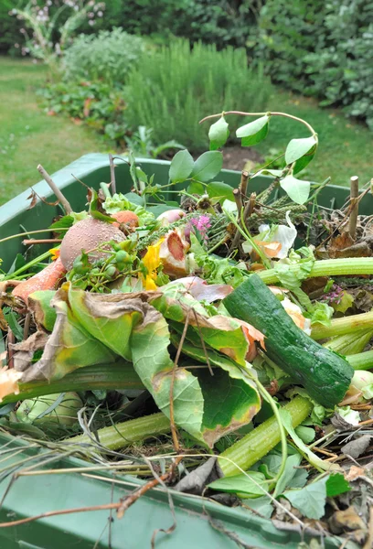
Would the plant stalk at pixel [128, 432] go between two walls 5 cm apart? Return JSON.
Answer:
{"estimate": true}
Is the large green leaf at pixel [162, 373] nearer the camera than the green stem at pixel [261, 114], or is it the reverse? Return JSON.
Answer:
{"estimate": "large green leaf"}
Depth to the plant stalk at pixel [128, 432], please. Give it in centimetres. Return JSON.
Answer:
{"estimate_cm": 83.6}
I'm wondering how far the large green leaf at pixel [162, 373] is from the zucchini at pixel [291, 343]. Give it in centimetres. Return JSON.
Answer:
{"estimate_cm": 15.1}
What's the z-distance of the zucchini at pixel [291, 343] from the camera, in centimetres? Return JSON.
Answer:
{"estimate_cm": 86.2}
